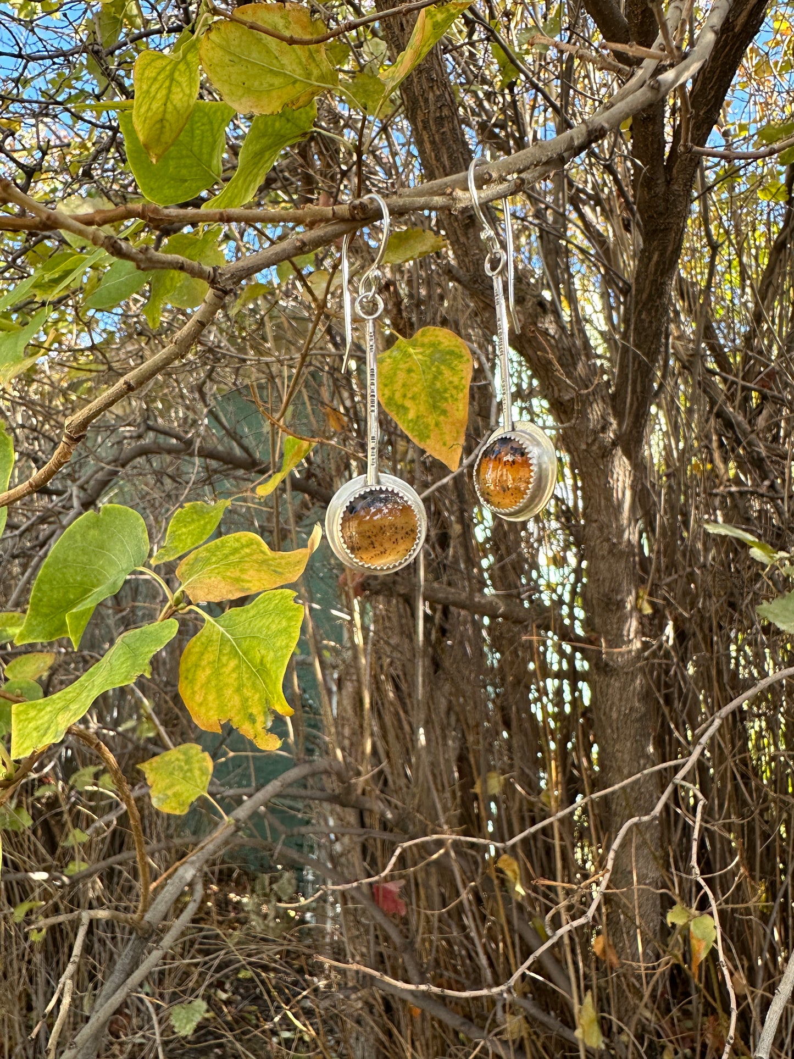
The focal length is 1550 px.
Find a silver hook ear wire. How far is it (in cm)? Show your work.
Location: (493, 240)
Edges: (475, 158), (519, 333)
Span in pixels = √((519 − 475)² + (333 − 158)²) = 180 px
Physical span ≈ 3.1 cm
Depth = focal length × physical span ÷ span in pixels = 1550 × 3.1 ÷ 180 = 26.7 cm
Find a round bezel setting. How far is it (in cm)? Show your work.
Location: (361, 494)
Edges: (328, 540), (420, 500)
Span in pixels = √((420 − 328)² + (540 − 500)²) = 100 px
Physical span ≈ 1.7 cm
Depth = focal length × physical span ÷ span in pixels = 1550 × 1.7 ÷ 100 = 26.4 cm
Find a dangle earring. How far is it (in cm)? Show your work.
Location: (373, 497)
Edges: (366, 195), (376, 573)
Span in pixels = √((376 − 366)² + (573 − 195)²) = 378 px
Physical span ≈ 6.5 cm
Depth = focal length × physical span ÷ span in pixels = 1550 × 6.5 ÷ 378 = 26.7 cm
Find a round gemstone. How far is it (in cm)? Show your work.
Location: (379, 527)
Edges: (360, 493), (399, 561)
Span in pixels = √((399 − 360)² + (561 − 493)²) = 78 px
Physical span ≈ 1.4 cm
Depth = focal length × physical span ÷ span in pixels = 1550 × 1.4 ÷ 78 = 27.8 cm
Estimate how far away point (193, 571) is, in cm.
22.6
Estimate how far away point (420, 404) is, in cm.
23.5
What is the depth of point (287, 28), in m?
0.220
